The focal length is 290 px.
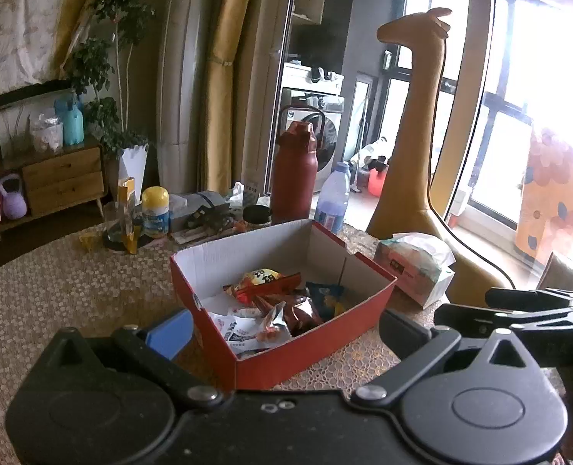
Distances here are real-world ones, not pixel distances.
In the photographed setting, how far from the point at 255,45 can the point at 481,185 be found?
215.4cm

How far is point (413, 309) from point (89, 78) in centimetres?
185.6

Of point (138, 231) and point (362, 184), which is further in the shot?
point (362, 184)

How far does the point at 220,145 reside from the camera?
1665mm

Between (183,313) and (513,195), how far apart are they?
8.791 feet

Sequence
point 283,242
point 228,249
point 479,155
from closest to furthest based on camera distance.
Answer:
point 228,249
point 283,242
point 479,155

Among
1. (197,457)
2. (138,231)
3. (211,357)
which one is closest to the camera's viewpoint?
(197,457)

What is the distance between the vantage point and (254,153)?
170.1 centimetres

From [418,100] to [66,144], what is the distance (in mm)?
1758

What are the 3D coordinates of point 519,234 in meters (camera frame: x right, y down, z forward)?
(1.937, -0.007, 1.811)

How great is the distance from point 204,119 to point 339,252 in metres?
1.412

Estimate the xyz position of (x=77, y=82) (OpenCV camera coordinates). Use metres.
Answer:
(-1.173, -0.858, 1.132)

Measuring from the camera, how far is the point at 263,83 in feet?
4.917

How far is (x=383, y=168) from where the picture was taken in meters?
2.348

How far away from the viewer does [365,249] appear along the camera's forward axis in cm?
67.9

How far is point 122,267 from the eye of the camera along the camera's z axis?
50.5 centimetres

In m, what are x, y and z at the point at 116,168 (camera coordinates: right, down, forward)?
(-1.012, -0.390, 1.473)

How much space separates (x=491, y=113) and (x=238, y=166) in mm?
2120

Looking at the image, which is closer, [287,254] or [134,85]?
[287,254]

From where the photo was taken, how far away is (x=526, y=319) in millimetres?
105

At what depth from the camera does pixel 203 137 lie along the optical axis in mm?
1618

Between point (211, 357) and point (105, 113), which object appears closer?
point (211, 357)

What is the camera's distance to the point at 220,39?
132.2 centimetres
